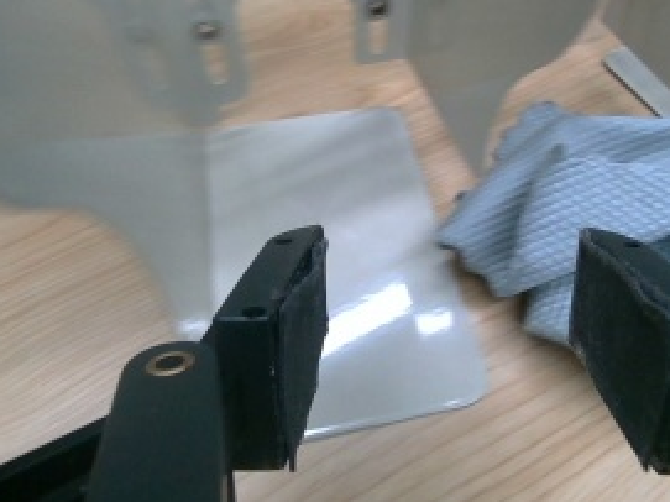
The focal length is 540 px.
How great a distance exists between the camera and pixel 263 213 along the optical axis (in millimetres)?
247

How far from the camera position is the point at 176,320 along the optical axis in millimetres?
205

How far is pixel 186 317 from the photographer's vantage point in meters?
0.205

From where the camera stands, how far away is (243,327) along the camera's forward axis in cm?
7.1

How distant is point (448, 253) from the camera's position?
0.261m

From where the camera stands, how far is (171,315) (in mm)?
206

